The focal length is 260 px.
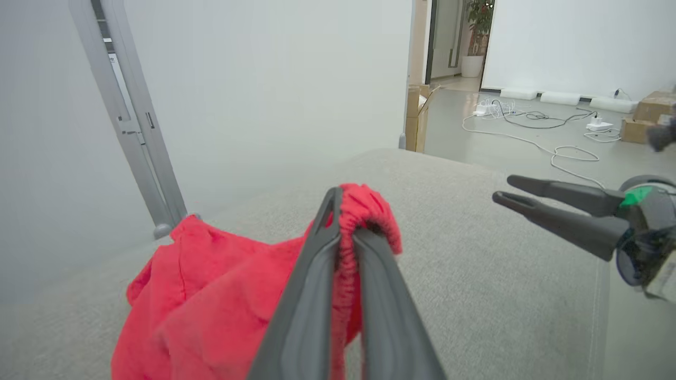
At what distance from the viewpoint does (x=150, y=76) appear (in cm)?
53.0

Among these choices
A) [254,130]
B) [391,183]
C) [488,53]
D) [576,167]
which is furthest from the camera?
[488,53]

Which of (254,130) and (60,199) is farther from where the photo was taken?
(254,130)

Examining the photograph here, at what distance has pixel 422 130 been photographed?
148.9cm

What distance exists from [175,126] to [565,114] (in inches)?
111.99

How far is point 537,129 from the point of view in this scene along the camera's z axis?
5.990ft

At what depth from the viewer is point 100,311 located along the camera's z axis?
249 millimetres

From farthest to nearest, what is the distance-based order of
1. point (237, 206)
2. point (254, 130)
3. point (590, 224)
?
point (254, 130), point (237, 206), point (590, 224)

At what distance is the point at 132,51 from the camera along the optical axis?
49.7 cm

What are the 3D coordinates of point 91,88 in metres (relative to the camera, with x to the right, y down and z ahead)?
(-0.470, -0.178, 0.469)

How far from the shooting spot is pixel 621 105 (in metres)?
2.150

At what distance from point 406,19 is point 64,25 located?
1038mm

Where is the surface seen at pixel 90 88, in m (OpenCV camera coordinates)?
(-0.471, -0.178, 0.469)

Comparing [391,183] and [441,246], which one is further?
[391,183]

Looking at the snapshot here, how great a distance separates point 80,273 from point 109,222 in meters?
0.304

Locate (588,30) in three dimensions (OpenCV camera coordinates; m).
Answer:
(2.316, -1.400, 2.240)

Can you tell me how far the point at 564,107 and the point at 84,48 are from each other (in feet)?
10.775

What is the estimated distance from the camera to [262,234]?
35.7cm

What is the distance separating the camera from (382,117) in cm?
110.7

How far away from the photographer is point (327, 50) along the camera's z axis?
2.667 ft

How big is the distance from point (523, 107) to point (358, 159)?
253.7 centimetres

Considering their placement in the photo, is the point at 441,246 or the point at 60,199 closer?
the point at 441,246

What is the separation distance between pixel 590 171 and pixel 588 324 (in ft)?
4.641
